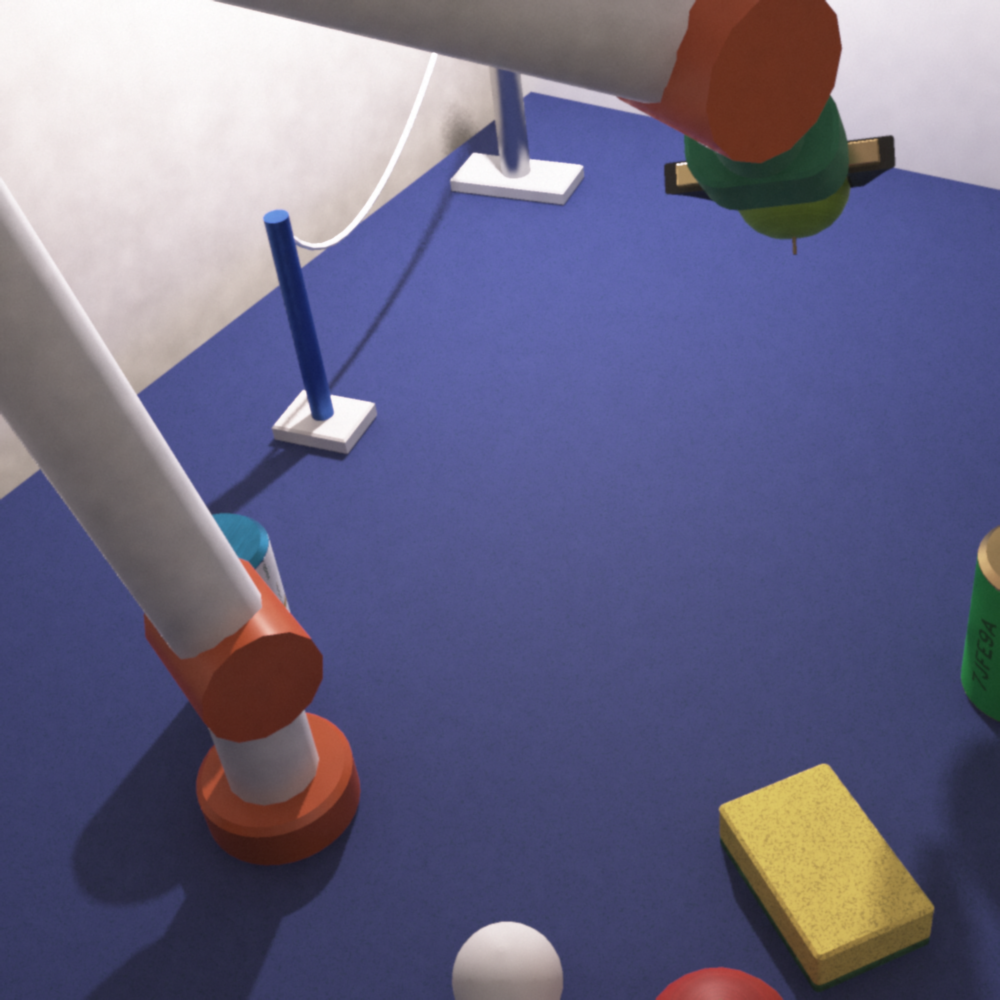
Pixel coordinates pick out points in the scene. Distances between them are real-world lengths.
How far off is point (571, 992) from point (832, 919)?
14.2 centimetres

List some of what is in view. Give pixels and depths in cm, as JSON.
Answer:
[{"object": "sponge", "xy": [824, 877], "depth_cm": 77.6}]

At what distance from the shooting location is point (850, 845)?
0.789 m

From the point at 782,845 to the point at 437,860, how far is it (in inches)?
7.77

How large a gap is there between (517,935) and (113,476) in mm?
304

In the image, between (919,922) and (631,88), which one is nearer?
(631,88)

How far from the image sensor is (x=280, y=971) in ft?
2.651

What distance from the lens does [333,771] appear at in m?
0.864

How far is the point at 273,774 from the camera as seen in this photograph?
835 mm

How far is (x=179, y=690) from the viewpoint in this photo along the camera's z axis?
0.974 metres

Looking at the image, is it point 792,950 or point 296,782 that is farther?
point 296,782

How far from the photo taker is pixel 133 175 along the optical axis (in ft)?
3.996

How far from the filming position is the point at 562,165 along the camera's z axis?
55.78 inches

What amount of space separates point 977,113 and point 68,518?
0.842 metres

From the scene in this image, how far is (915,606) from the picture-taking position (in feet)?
3.145

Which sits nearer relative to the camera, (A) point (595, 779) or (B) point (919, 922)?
(B) point (919, 922)

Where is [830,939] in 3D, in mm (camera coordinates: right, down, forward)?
(167, 222, 749)

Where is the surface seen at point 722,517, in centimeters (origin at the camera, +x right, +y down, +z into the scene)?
(15.7, 1.2, 104.2)
